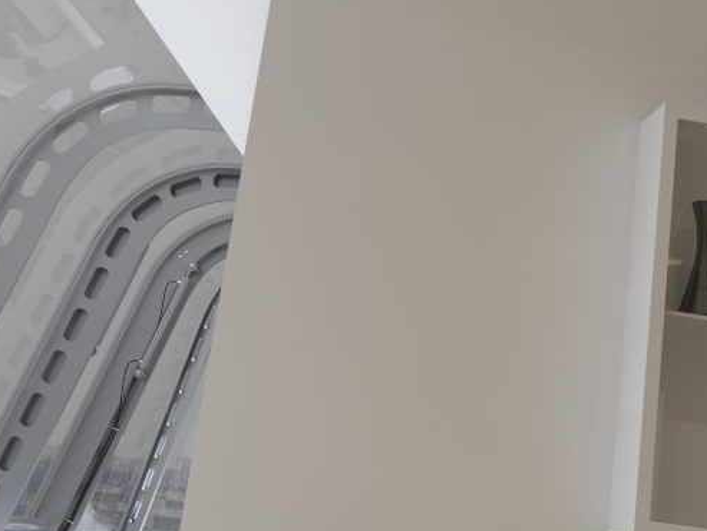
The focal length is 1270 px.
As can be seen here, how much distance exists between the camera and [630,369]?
108 inches

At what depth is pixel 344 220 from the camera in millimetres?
2797

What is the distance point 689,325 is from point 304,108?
37.8 inches

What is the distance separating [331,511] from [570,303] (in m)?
0.68

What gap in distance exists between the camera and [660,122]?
2760mm

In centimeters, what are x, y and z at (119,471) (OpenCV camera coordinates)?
(-195, 171, 1096)

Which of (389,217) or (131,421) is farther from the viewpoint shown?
(131,421)

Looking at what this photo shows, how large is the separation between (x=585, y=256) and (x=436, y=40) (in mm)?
599

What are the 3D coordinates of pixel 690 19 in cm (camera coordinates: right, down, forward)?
(81, -59, 298)

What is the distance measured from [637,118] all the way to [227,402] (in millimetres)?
1134

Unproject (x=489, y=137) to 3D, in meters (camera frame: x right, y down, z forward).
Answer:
(0.31, -0.29, 2.87)

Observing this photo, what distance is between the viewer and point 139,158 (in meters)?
8.06

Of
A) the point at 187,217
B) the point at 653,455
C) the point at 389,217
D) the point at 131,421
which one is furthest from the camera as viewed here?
the point at 131,421

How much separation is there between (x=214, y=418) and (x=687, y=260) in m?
1.05

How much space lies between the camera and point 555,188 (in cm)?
286

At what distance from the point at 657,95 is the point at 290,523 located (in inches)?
50.2

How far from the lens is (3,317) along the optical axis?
7.68 m

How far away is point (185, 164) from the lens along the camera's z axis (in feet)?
27.6

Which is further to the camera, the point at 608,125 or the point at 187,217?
the point at 187,217

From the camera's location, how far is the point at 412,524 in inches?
106

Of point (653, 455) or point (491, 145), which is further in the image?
point (491, 145)

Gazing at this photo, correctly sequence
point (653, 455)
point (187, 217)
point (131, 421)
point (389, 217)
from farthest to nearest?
point (131, 421)
point (187, 217)
point (389, 217)
point (653, 455)

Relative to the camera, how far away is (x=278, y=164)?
2.80 meters
